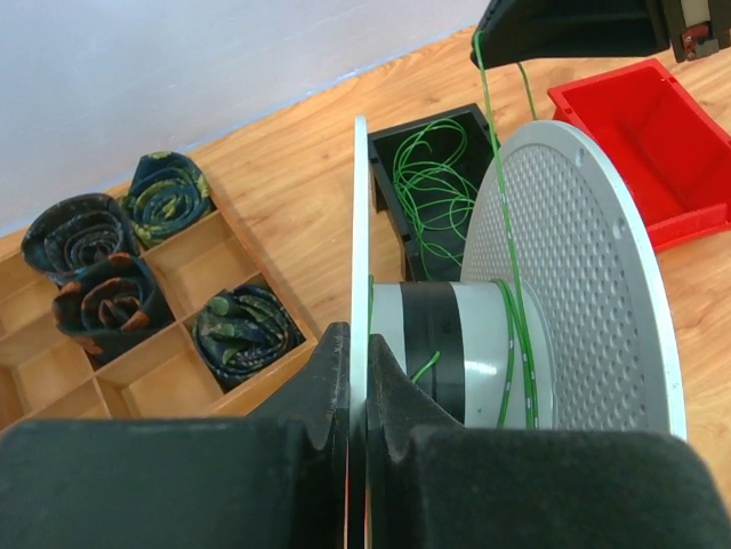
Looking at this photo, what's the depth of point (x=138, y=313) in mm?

~415 mm

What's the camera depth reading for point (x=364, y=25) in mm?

~581 mm

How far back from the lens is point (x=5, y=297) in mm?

~504 mm

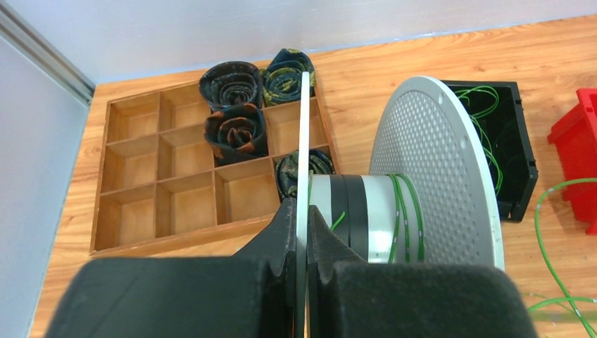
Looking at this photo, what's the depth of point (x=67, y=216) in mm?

~473 mm

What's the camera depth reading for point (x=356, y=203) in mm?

~160 mm

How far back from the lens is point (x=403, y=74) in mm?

~524 mm

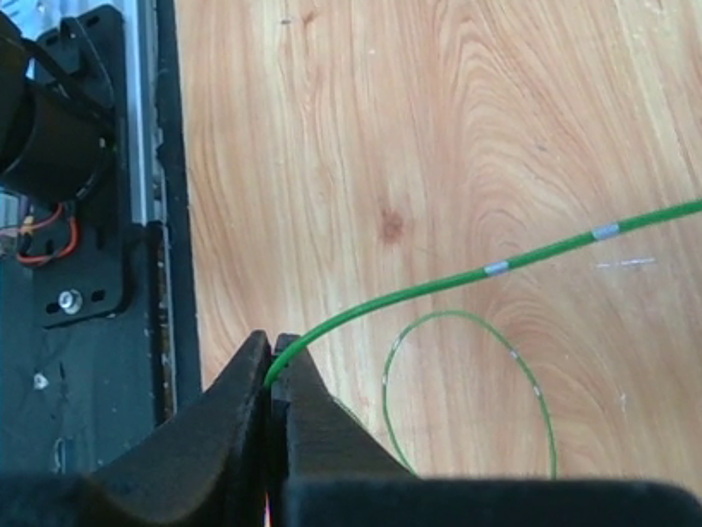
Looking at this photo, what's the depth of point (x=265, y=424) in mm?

~101 mm

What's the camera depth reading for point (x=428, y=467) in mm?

~325 mm

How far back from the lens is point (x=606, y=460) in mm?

~297 mm

